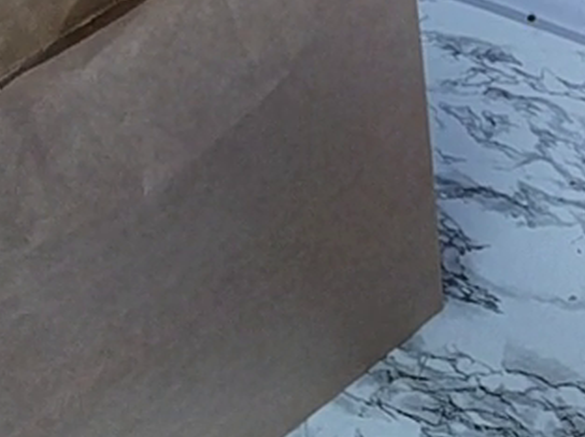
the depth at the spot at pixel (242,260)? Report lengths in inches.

11.1in

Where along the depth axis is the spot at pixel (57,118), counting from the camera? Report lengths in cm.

18.8cm

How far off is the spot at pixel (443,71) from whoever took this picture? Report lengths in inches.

23.8in

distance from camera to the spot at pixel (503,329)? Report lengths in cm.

43.1cm

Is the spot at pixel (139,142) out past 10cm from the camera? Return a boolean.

true

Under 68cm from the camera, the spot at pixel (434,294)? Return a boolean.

true

